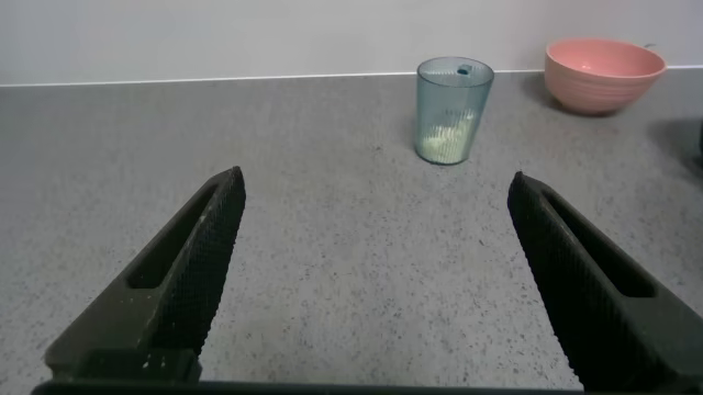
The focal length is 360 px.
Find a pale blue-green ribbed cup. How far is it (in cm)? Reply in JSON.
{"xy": [445, 136], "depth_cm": 41.6}
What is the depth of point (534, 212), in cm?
10.7
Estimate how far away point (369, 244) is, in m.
0.355
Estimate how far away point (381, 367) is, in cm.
26.6
